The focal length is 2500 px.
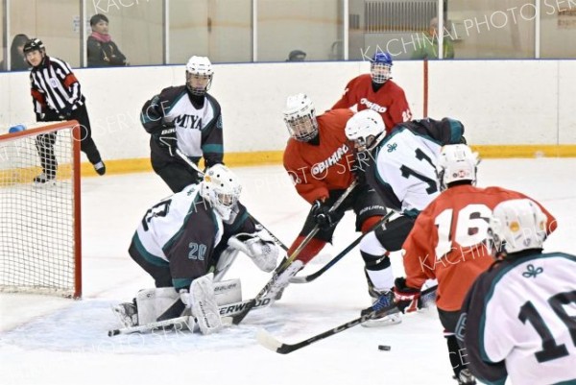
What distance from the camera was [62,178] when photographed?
41.0ft

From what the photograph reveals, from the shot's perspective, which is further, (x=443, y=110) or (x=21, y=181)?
(x=443, y=110)

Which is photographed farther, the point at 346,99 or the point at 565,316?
the point at 346,99

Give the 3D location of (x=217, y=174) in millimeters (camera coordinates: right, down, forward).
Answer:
(-264, -68, 9352)

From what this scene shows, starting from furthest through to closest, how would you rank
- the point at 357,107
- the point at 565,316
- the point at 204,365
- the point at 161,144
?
the point at 357,107
the point at 161,144
the point at 204,365
the point at 565,316

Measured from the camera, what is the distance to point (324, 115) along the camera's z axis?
1095 centimetres

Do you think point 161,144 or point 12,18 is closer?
point 161,144

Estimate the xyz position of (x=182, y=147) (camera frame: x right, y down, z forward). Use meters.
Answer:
(-0.54, -0.23, 12.77)

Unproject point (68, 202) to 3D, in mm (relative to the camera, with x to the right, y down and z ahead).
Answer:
(-1247, 55, 14234)

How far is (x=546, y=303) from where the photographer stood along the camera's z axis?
17.6 feet

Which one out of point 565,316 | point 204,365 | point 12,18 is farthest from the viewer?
point 12,18

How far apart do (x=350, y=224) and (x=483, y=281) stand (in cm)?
923

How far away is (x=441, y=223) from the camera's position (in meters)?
7.26

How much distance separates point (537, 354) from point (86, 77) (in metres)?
12.9

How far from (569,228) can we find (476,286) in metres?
8.31

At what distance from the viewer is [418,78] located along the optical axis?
1981 cm

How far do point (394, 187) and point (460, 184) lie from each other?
2050 millimetres

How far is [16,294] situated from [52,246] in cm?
131

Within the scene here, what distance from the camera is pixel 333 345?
9383mm

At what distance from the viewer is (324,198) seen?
35.0 ft

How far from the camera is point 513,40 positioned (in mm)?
20391

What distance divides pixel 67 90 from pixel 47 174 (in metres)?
3.95

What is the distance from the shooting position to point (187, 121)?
12687 mm
